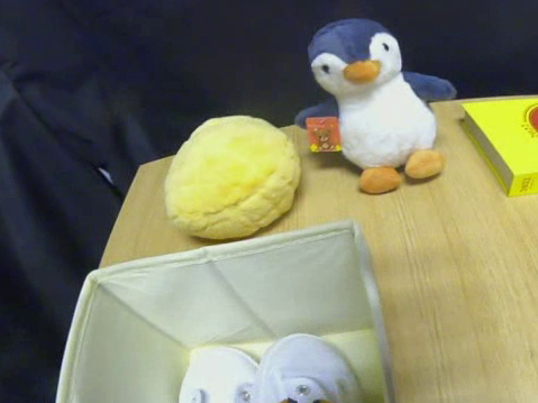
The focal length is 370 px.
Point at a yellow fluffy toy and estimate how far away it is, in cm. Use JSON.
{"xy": [231, 182], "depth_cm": 35.6}
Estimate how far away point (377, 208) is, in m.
0.411
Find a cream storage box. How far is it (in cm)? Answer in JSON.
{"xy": [231, 294], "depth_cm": 23.8}
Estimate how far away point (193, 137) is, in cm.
39.2
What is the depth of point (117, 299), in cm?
23.2
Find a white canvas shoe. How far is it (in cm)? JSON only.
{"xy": [217, 390], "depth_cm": 26.4}
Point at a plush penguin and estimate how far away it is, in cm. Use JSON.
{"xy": [382, 94], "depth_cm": 34.8}
